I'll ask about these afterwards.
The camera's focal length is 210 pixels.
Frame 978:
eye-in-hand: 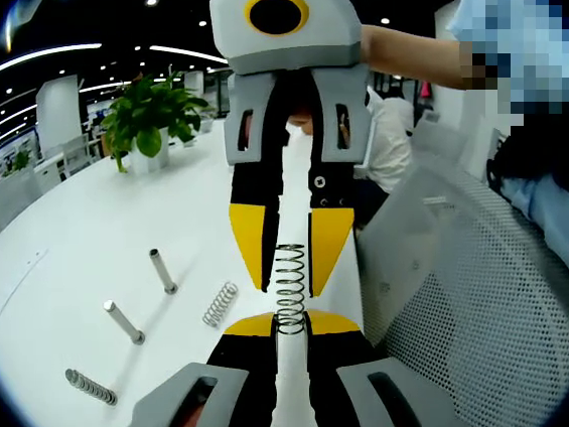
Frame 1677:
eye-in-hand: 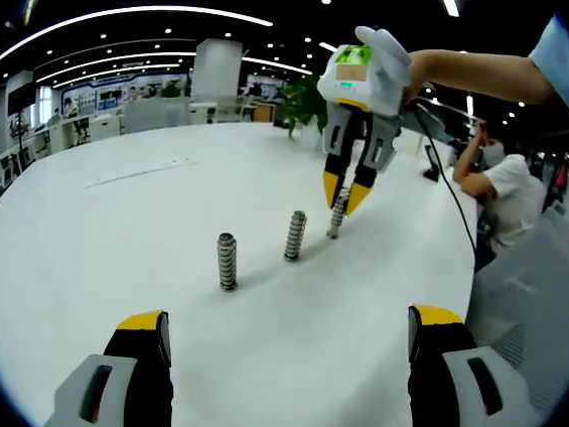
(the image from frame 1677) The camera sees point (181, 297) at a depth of 0.170 m.
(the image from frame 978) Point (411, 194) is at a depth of 0.233 m.
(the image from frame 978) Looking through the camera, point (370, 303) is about 0.221 m away.
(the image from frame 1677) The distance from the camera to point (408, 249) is 0.283 m.
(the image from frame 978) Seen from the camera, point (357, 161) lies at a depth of 0.101 m.
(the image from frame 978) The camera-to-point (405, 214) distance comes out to 0.235 m.
